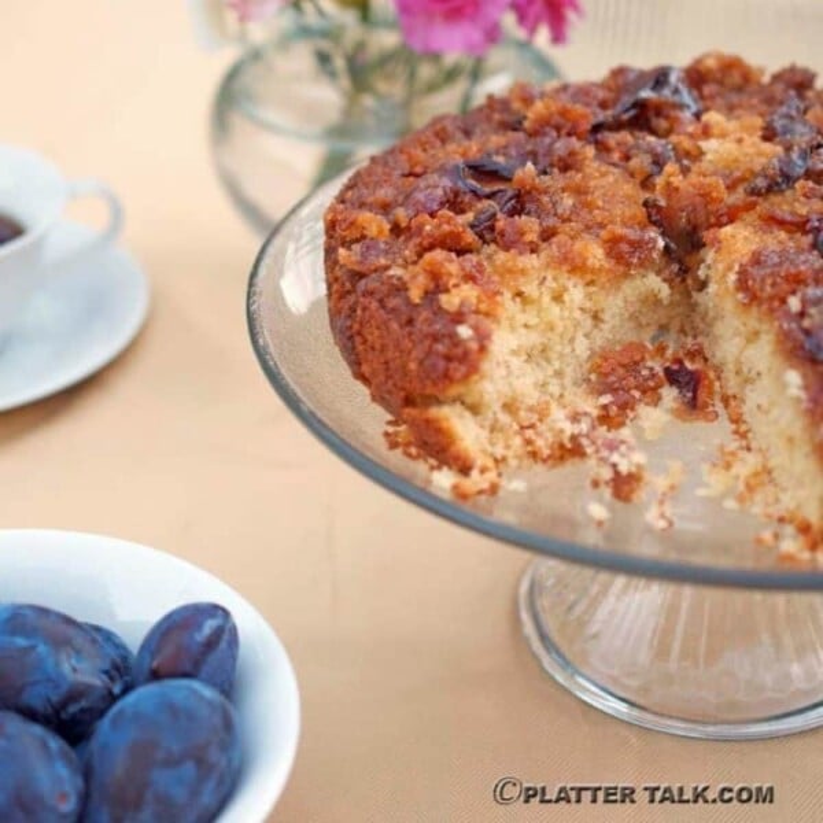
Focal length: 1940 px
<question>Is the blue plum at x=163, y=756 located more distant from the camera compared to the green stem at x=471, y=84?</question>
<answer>No.</answer>
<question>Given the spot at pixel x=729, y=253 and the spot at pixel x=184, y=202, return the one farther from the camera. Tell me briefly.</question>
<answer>The spot at pixel x=184, y=202 is further.</answer>
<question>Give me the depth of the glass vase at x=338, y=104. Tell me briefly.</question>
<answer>Depth: 0.84 metres.</answer>
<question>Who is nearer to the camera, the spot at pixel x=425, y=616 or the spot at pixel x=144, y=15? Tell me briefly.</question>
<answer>The spot at pixel x=425, y=616 is nearer.</answer>
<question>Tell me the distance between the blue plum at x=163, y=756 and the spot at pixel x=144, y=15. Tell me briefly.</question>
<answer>Around 0.57 metres, point to point.</answer>
